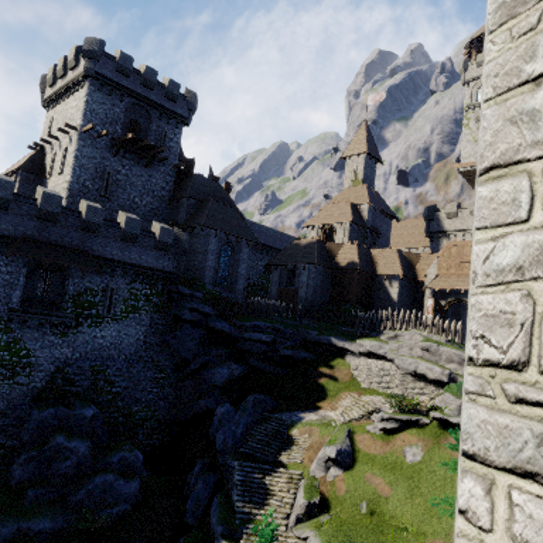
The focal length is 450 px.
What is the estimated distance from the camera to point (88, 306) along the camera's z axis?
3188 centimetres

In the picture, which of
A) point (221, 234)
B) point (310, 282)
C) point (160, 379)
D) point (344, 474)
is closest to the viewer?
point (344, 474)

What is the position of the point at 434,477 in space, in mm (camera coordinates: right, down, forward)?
(8502, 10760, 24158)

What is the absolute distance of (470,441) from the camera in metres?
2.40

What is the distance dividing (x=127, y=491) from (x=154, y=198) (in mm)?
25048

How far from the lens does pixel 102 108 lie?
1516 inches

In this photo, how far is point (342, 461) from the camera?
2652 cm

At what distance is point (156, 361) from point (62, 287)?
9.18 meters

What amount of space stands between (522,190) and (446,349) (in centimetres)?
3381

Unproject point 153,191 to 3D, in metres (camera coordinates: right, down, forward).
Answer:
(-11.19, -7.55, 42.11)

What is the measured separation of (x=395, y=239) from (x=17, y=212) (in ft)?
185

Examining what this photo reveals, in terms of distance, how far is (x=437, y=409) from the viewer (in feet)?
94.2

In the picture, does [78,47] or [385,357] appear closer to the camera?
[385,357]

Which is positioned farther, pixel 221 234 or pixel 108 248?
pixel 221 234

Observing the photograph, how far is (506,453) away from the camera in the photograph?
2.20m

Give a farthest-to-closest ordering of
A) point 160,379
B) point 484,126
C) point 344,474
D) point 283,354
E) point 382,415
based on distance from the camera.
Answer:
point 283,354 → point 160,379 → point 382,415 → point 344,474 → point 484,126

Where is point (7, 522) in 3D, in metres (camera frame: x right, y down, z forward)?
(-14.08, 13.33, 23.72)

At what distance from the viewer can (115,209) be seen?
39311 mm

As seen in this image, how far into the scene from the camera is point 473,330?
8.20 ft

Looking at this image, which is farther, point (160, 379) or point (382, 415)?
point (160, 379)

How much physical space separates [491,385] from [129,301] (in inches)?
1343

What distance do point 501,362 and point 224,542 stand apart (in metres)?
25.1

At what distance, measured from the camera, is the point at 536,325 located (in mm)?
2174
